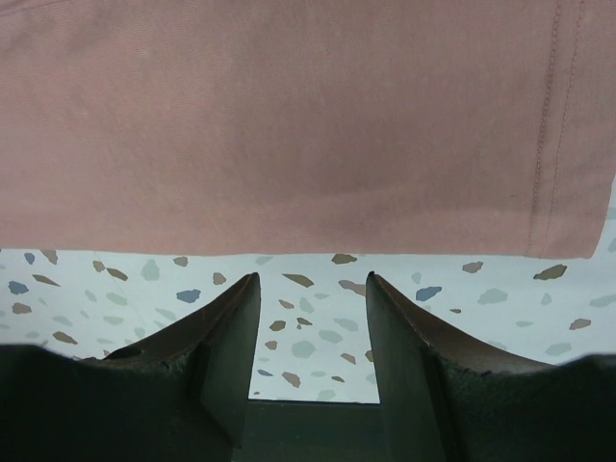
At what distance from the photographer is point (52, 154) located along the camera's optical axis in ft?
0.627

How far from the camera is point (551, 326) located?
212 millimetres

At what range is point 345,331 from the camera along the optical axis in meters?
0.243

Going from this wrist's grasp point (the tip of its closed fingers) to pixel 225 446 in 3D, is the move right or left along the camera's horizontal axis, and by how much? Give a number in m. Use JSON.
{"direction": "left", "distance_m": 0.021}

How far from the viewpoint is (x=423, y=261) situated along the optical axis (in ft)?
0.649

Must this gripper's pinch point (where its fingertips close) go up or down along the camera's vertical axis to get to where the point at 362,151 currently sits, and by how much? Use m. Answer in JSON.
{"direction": "up", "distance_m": 0.055}

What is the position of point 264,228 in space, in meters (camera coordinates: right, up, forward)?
(-0.027, 0.004, 0.200)

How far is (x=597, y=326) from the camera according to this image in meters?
0.207

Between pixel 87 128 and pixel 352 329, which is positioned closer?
pixel 87 128

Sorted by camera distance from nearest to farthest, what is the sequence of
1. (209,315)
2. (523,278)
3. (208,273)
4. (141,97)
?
(209,315), (141,97), (523,278), (208,273)

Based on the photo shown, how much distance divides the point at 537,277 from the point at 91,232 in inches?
9.80

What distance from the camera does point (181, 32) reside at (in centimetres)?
14.6

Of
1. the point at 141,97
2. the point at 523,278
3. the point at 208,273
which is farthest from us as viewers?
the point at 208,273

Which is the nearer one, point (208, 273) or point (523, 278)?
point (523, 278)

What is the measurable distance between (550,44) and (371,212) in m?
0.094

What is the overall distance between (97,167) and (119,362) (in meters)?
0.161

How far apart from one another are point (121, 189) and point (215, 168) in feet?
0.186

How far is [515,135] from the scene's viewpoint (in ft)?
0.494

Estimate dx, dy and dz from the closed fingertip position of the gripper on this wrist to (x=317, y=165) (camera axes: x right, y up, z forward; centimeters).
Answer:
(0.2, 5.1, 2.3)

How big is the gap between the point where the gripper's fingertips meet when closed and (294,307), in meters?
0.091

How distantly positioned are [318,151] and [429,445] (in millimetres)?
126

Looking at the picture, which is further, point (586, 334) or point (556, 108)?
point (586, 334)

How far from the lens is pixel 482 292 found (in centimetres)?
20.5

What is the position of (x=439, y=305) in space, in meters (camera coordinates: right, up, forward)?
(0.071, -0.039, 0.216)

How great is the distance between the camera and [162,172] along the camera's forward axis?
0.188 meters

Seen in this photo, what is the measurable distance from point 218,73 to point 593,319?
227 millimetres

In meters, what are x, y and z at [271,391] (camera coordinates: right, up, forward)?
(-0.035, -0.123, 0.302)
